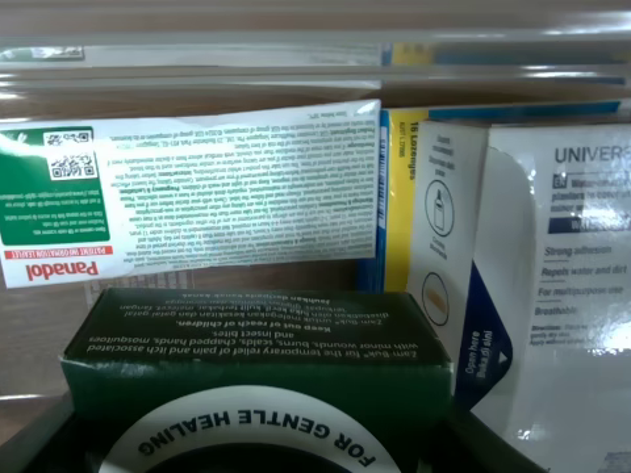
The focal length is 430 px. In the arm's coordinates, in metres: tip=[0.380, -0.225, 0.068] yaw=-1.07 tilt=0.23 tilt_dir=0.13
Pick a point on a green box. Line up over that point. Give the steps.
Green box: pixel (293, 376)
Spot straight below the gripper: (256, 388)
Offset right in the picture ≈ 0.003 m
Offset up in the picture ≈ 0.019 m
Picture right, in the arm's axes = (cos(yaw), sin(yaw)) = (cos(-1.07), sin(-1.07)) = (0.480, -0.877)
Picture up, in the arm's axes = (-sin(yaw), cos(yaw)) = (0.877, 0.480)
Move = offset right × picture right + offset up × picture up = 0.003 × (0.480, -0.877) + 0.019 × (0.877, 0.480) = (0.018, 0.006) m
Goal = tip + move = (0.380, -0.225) + (0.018, 0.006) = (0.398, -0.219) m
Distance to move = √(0.018² + 0.006²) = 0.019 m
Lined up to begin with (within 0.02 m)? 0.019 < 0.02, so yes
